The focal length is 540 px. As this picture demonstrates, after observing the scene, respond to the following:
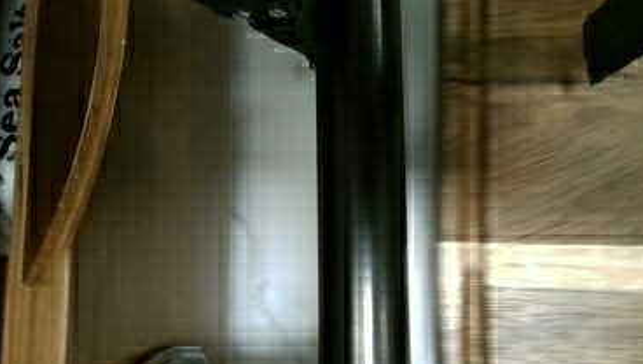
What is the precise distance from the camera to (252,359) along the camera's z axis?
206mm

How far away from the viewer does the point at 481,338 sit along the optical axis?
0.595 ft

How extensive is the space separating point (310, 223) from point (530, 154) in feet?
0.28

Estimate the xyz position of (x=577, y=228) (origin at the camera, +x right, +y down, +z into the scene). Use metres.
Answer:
(0.087, 0.016, 0.181)

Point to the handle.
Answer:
(360, 231)

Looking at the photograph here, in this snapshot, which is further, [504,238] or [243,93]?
[243,93]

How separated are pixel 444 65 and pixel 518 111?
3.1 centimetres

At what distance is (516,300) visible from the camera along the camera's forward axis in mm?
181

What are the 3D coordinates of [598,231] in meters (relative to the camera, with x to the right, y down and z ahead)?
(0.094, 0.017, 0.180)

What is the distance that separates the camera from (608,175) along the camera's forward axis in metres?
0.18

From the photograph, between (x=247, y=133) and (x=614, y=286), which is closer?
(x=614, y=286)

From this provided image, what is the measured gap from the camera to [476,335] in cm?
18.2

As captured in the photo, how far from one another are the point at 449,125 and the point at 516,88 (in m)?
0.03

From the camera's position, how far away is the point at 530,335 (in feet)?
0.59

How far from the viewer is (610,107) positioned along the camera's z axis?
0.18 m

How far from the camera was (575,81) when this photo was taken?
18.6cm
